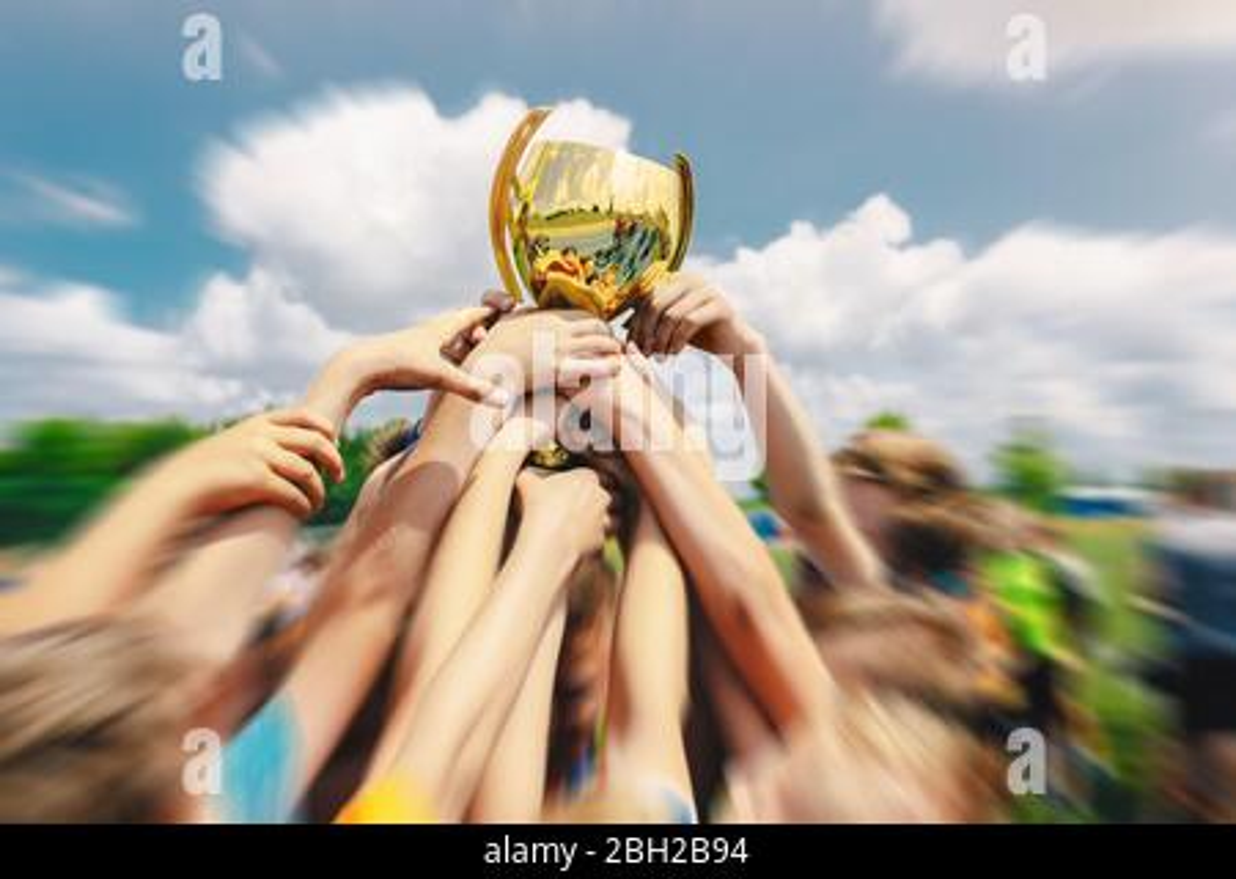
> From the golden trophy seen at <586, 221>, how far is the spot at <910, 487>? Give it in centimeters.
about 40.4cm
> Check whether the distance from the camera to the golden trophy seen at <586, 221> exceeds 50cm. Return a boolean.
true
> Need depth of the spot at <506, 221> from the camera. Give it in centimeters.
about 120.1cm
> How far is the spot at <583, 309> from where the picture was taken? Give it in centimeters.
about 119.6cm
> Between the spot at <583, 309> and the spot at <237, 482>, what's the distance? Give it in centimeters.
about 34.1cm
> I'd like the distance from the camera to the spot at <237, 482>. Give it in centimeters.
about 105.9cm
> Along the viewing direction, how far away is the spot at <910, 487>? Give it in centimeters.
about 126.8cm
